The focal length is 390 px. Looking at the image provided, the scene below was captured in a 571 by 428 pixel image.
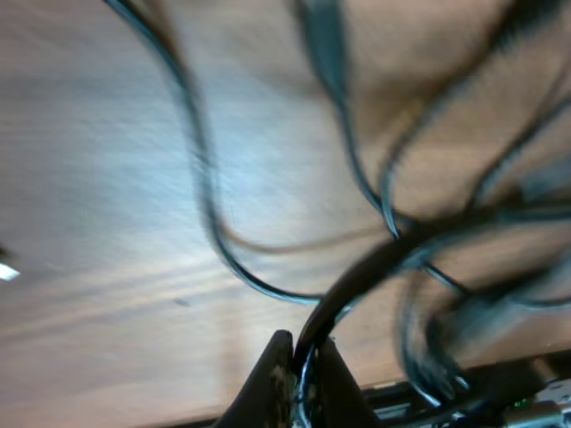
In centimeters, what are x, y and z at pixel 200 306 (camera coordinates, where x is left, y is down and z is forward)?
(4.8, 5.2, 22.0)

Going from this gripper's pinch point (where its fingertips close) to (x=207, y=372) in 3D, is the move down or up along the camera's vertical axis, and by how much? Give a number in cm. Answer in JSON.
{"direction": "down", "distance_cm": 7.8}

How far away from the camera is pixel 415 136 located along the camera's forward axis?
16.3cm

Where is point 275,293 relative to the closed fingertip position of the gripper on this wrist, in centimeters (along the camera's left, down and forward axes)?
(1.0, 1.2, 12.8)

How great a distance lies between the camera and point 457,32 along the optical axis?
13.4 cm

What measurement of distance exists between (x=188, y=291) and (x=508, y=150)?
17.6 cm

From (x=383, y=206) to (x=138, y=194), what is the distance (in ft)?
0.37

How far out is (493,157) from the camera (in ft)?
0.58

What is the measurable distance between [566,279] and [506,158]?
0.16 meters

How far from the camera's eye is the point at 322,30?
0.418 feet

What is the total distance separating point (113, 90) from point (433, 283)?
0.683 feet

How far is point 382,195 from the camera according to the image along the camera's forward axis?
185 millimetres

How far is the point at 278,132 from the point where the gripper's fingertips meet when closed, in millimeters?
87

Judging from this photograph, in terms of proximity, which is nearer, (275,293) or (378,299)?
(275,293)

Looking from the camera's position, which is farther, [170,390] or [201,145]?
[170,390]

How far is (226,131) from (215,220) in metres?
0.05

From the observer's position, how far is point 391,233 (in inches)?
8.05

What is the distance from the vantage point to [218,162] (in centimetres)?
15.7

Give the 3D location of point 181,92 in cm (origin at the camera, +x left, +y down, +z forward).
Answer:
(3.6, -4.2, 13.5)

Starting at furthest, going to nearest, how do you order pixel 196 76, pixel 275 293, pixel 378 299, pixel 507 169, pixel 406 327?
1. pixel 406 327
2. pixel 378 299
3. pixel 275 293
4. pixel 507 169
5. pixel 196 76

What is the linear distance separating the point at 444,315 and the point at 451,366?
0.10 metres

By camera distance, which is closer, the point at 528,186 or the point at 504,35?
the point at 504,35

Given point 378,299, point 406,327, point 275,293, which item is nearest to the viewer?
point 275,293

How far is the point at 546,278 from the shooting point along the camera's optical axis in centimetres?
26.5

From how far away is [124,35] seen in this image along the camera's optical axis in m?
0.12

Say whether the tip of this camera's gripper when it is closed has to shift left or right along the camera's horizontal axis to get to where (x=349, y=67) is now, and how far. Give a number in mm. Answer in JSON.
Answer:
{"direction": "right", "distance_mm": 19}

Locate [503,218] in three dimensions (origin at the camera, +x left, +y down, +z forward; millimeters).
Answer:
(-123, 2, 210)
